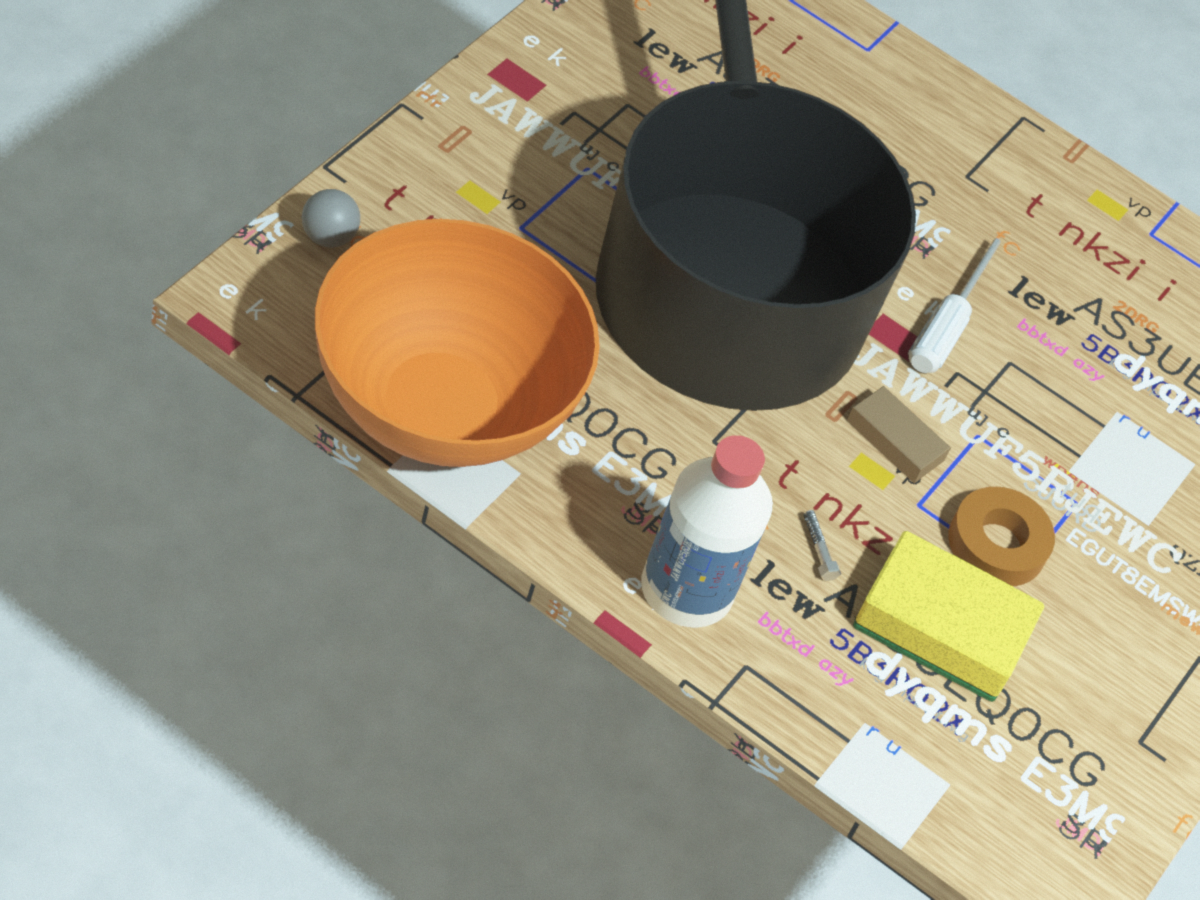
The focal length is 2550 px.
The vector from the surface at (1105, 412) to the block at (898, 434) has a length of 0.17 m.
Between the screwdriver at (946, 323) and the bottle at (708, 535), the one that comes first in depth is the bottle.
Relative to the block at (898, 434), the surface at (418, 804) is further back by 0.47 m.
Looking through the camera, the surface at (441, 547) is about 2.35 m away.
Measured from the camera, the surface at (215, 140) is 2.59 m away.
